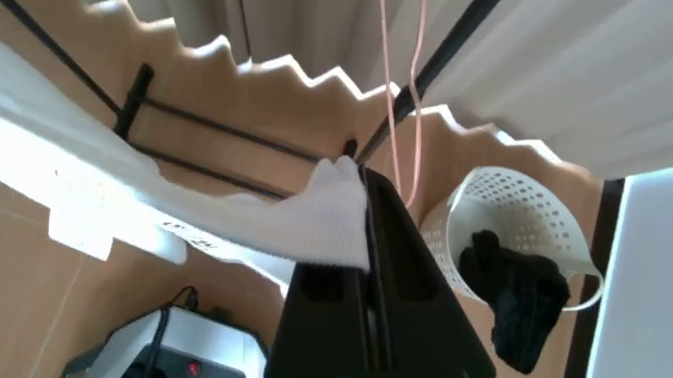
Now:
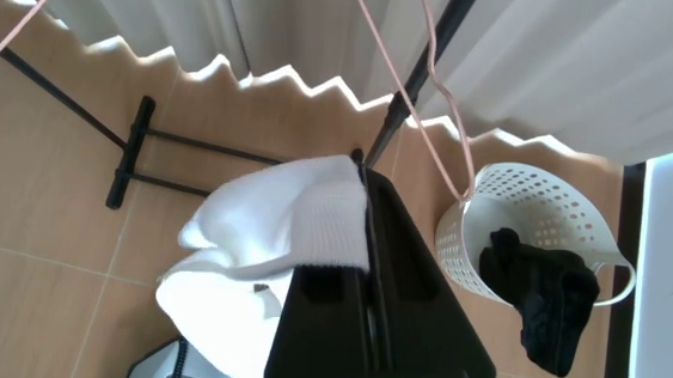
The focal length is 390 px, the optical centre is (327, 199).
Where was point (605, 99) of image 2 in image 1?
[595, 115]
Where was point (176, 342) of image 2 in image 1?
[158, 311]
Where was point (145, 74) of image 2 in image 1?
[145, 41]
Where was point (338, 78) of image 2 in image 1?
[338, 68]
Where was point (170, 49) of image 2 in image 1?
[171, 20]
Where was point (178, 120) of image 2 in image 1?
[176, 91]
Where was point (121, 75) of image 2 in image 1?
[121, 38]
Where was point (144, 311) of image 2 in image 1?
[126, 279]
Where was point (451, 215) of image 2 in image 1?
[438, 212]
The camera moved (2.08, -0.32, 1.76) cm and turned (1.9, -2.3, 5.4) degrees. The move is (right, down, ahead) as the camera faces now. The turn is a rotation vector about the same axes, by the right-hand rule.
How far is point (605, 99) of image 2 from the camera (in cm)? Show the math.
Match in image 1: (595, 115)
Lens distortion: small
Corrected for the turn = (595, 115) rotated by (-1.9, 2.3, -5.4) degrees = (608, 100)
Disparity in x = 608 - 605 = 3 px, too small to triangulate
Depth by eye ~ 103.6 cm
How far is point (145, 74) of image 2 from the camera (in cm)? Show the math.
Match in image 1: (145, 41)
Lens distortion: small
Corrected for the turn = (145, 41) rotated by (-1.9, 2.3, -5.4) degrees = (153, 75)
Disparity in x = 153 - 145 = 8 px, too small to triangulate
Depth by eye ~ 137.8 cm
